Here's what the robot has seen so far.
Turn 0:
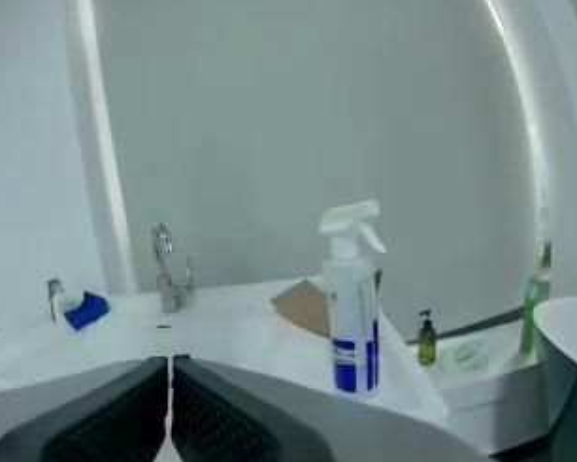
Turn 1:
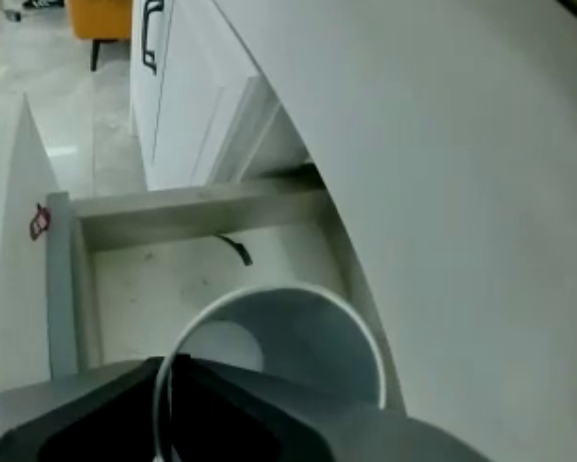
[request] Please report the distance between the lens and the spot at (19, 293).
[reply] The depth is 2.7 inches.
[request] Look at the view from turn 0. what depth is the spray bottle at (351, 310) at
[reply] 14.0 inches, roughly.
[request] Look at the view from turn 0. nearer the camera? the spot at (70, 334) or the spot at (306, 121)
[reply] The spot at (70, 334), I think.
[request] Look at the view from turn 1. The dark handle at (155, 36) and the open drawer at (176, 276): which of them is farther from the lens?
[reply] The more distant is the dark handle.
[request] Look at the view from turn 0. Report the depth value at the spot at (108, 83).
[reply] Estimated at 35.0 inches.
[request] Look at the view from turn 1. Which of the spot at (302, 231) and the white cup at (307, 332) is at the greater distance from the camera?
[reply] I think the spot at (302, 231).
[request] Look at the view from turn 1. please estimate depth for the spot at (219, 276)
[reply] 8.6 inches from the camera.
